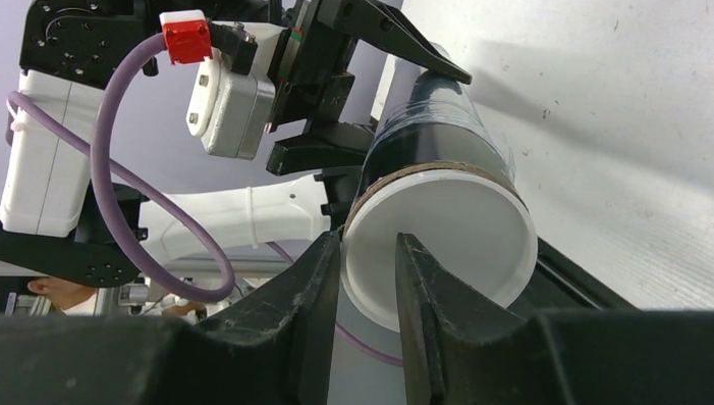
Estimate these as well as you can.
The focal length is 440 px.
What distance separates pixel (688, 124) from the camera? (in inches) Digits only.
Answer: 11.8
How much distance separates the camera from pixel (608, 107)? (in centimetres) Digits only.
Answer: 35.8
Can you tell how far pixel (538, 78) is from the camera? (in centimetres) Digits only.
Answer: 43.2
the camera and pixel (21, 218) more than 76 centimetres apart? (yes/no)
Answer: No.
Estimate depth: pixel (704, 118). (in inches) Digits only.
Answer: 11.5
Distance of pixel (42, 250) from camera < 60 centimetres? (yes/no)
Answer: Yes.
